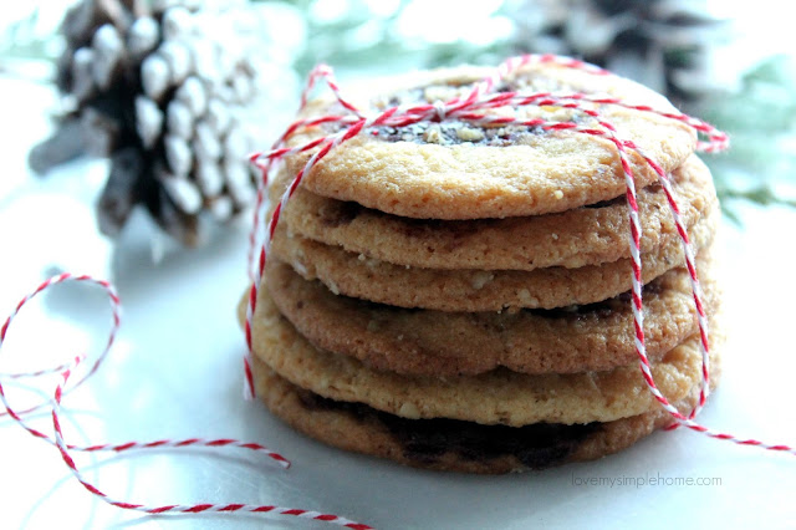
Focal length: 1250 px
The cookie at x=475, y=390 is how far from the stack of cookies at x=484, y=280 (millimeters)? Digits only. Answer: 19
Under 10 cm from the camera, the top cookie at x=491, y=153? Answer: no
